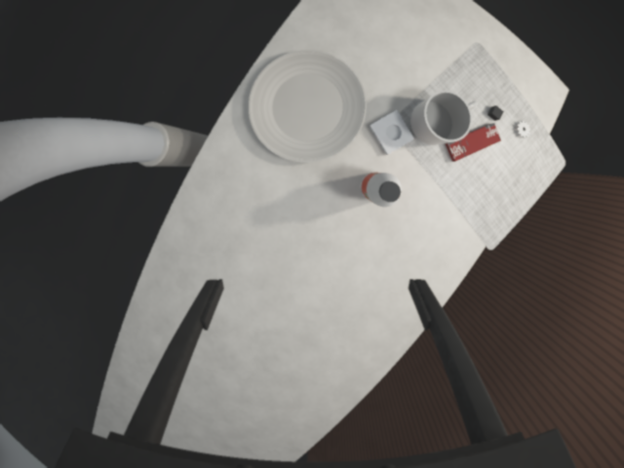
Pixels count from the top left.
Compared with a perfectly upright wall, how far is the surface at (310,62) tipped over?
61 deg.
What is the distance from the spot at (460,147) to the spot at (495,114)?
4 inches.
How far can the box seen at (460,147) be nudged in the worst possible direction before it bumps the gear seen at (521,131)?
2 inches.
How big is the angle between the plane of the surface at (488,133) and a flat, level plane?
1 deg.
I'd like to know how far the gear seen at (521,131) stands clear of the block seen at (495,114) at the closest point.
2 inches.
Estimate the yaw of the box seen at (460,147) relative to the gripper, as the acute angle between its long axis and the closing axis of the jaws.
25 deg.
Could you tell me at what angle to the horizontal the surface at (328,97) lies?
0 deg.
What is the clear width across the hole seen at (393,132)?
1 inch.
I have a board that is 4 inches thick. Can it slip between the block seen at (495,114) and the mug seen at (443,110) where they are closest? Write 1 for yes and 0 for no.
0
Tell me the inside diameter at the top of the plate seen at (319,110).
8 inches.
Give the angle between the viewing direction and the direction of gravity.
12 deg.
